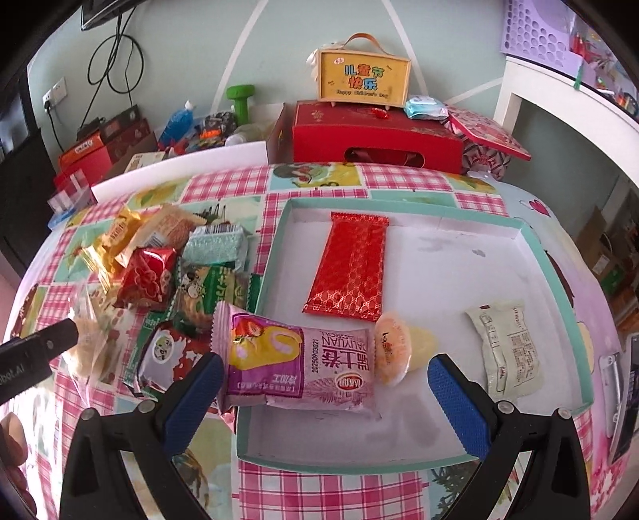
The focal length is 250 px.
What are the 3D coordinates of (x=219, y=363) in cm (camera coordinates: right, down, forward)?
(-4.7, 3.6, 9.9)

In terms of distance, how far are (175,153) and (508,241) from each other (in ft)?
2.18

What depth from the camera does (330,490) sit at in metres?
0.12

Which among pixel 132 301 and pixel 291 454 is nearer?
pixel 291 454

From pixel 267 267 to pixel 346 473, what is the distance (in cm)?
15.4

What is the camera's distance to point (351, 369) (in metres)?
0.13

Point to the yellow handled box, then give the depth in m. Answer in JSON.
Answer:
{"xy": [363, 78], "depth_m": 0.396}

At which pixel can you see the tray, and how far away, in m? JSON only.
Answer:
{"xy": [407, 466], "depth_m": 0.114}

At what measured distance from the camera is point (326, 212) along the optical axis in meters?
0.25

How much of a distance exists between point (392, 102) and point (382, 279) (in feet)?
1.57

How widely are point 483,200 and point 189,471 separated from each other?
445 millimetres

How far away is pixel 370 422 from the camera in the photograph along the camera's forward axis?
0.14 meters

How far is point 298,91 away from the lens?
49.0cm

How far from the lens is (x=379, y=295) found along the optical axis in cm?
19.4

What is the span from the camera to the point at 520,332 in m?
0.15

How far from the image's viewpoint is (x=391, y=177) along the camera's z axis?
11.89 inches

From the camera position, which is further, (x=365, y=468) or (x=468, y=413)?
(x=365, y=468)

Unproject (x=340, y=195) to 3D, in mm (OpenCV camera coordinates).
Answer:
(21, -104, 284)

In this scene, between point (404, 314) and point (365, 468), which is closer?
point (365, 468)
